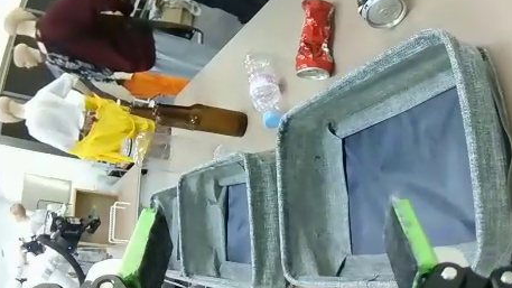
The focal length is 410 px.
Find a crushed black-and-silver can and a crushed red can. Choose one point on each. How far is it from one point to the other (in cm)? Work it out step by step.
Crushed black-and-silver can: pixel (381, 5), depth ≈ 47.3 cm
Crushed red can: pixel (314, 59), depth ≈ 59.0 cm
Offset across the image ≈ 9.0 cm
Depth offset = 59.0 − 47.3 = 11.7 cm
Distance = √(offset across the image² + depth offset²) = √(9.0² + 11.7²) = 14.8 cm
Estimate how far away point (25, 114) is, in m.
2.242
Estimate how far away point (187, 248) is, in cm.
78.9
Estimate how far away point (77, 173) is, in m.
4.880
